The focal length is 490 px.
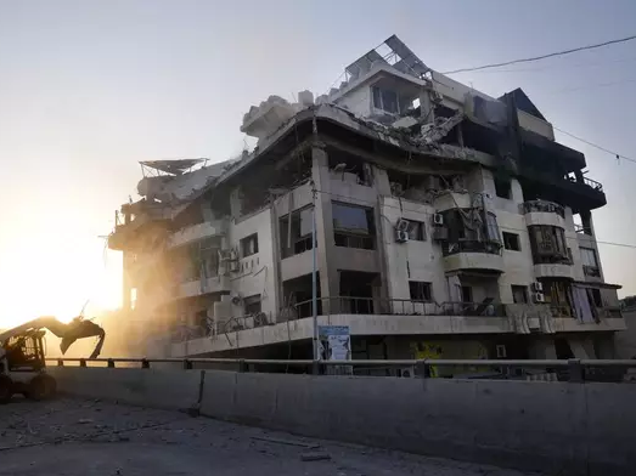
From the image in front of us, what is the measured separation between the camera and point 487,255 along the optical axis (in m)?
31.7

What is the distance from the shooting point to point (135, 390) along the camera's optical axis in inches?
582

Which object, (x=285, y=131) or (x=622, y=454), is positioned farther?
(x=285, y=131)

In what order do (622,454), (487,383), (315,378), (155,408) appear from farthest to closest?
(155,408) → (315,378) → (487,383) → (622,454)

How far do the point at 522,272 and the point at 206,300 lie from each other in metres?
22.4

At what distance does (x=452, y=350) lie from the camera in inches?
1237

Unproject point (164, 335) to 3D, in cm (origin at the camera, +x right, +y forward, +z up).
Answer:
(-1127, 3555, -719)

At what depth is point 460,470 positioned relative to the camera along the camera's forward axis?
6705 millimetres

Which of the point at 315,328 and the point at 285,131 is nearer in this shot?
the point at 315,328

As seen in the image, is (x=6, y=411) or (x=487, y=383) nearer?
(x=487, y=383)

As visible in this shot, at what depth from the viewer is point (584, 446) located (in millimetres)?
5965

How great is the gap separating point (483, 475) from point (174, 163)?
39247 mm

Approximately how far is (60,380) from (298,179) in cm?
1730

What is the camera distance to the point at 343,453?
7922mm

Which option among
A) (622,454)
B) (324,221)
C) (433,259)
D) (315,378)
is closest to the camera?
(622,454)

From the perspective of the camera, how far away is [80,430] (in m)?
10.7

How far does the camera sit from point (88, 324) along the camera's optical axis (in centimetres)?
1864

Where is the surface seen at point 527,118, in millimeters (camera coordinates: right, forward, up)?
(17699, 42427, 10161)

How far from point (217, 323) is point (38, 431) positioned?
20178 millimetres

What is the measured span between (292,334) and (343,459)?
1803cm

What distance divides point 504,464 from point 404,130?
2739 centimetres

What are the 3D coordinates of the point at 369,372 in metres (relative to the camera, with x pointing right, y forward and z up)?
(2.20, 21.34, -5.82)

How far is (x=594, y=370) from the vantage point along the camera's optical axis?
7.79 metres
